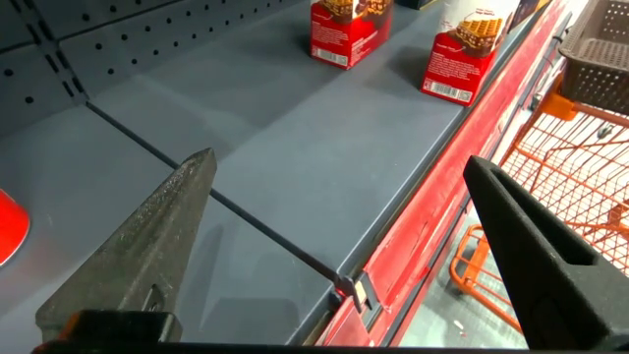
How far apart, point to point, are the shelf seen at <294, 147> and the point at <15, 211> in mm? A rough figure will do.
Roughly 175 mm.
How far apart, point to point, are the point at <93, 85> and the point at <68, 124> in mm? A rough figure will do.
Roughly 45 mm.
How far apart, point to point, are the point at <76, 30> and the point at <371, 32> in mm? A rough figure will do.
Roughly 273 mm.
How far apart, point to point, are the point at <146, 96> and the point at <310, 284> in mm? A rough figure will do.
Roughly 221 mm.
distance from camera to the point at <15, 211> in mm? A rough figure will do.
Roughly 189 mm.
Does the point at <146, 96> lie farther from the camera than the shelf seen at <294, 147>? Write 1 for yes and 0 for no.
1
Give me the depth of the point at <310, 284>. Use mm. A rough figure will do.
Roughly 173 mm.
